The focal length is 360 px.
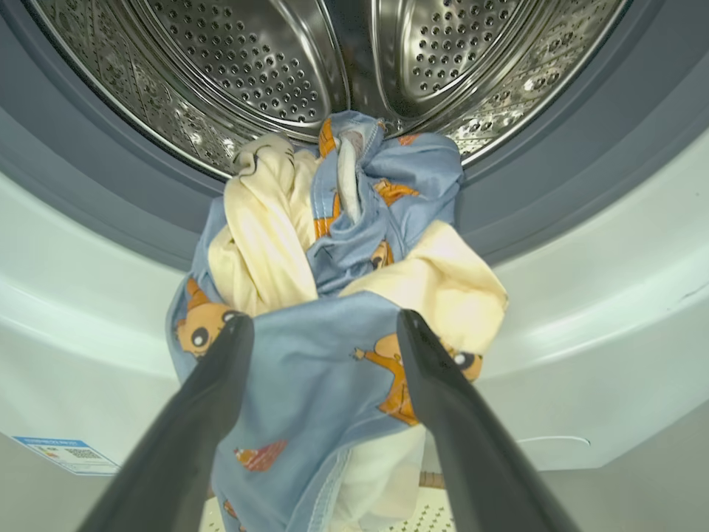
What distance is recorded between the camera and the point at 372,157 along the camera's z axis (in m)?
0.185

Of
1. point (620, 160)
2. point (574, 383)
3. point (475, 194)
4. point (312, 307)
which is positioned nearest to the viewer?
point (312, 307)

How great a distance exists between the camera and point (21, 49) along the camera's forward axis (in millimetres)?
132

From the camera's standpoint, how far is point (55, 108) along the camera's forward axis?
143 mm

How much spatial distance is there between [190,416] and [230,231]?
8.4 centimetres

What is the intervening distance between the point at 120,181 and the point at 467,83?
1.170 ft

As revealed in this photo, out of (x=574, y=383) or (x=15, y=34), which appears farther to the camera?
(x=574, y=383)

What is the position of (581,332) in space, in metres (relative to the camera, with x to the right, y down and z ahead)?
(0.124, 0.036, 0.205)

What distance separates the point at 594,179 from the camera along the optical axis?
5.67 inches

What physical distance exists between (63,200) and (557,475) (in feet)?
1.565

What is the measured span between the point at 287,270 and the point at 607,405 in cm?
26.8

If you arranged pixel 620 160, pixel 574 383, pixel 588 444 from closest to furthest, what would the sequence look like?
pixel 620 160 < pixel 574 383 < pixel 588 444

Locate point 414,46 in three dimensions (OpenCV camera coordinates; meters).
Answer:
(0.061, -0.222, 0.363)

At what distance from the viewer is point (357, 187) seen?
15.7 cm

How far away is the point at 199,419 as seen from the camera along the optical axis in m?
0.069

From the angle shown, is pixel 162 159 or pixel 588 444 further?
pixel 588 444

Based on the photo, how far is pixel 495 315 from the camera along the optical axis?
11.7 centimetres

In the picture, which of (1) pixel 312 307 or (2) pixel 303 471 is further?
(2) pixel 303 471

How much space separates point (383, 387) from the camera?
128mm

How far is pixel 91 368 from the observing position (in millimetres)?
202

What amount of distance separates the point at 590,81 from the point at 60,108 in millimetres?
226

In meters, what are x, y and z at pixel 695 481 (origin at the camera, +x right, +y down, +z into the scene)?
(0.356, 0.225, 0.381)

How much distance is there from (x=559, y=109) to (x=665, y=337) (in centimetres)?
14.1
